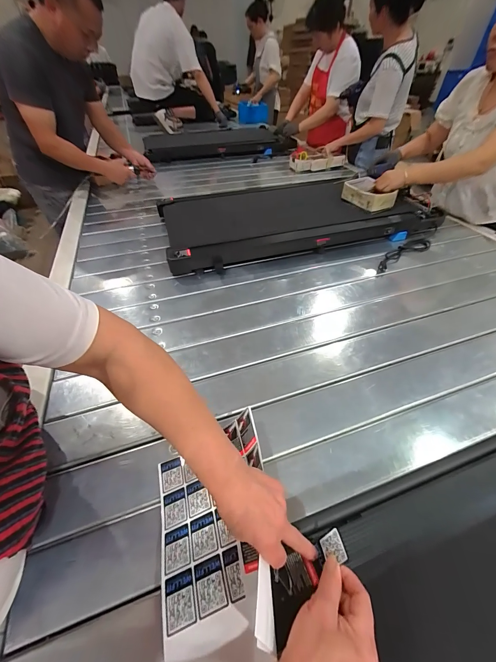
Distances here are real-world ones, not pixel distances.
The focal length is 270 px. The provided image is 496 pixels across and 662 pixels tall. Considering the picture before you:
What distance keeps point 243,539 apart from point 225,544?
0.083m

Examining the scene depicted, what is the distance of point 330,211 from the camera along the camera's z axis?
1.244m

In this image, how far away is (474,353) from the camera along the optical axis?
0.635 meters

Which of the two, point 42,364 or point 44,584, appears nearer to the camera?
point 42,364

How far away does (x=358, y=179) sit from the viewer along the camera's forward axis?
1117 mm

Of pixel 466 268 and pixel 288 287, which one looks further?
pixel 466 268

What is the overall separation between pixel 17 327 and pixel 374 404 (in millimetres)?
568

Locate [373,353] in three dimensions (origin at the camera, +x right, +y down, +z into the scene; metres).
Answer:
(0.298, 0.052, 0.633)

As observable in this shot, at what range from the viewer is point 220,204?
1154 mm

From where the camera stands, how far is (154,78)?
2.050m

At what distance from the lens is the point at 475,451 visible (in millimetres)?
418

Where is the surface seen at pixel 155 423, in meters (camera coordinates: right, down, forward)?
(-0.097, 0.097, 0.279)

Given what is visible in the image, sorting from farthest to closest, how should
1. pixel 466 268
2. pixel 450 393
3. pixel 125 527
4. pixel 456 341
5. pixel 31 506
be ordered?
1. pixel 466 268
2. pixel 456 341
3. pixel 450 393
4. pixel 125 527
5. pixel 31 506

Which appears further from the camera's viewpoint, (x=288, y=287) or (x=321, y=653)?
(x=288, y=287)

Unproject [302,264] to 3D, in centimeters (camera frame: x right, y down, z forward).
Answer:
(18.9, -22.7, 91.4)

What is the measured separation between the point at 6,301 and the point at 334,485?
0.480 meters

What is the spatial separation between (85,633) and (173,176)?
1923 millimetres

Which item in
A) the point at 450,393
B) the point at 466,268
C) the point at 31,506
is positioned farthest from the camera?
the point at 466,268

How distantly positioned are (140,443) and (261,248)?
65.9 centimetres

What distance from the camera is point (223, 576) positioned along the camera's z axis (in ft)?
1.026

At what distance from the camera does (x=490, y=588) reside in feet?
1.651

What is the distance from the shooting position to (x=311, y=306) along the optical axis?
761 millimetres

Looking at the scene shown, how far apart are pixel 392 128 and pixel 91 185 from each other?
1801 mm
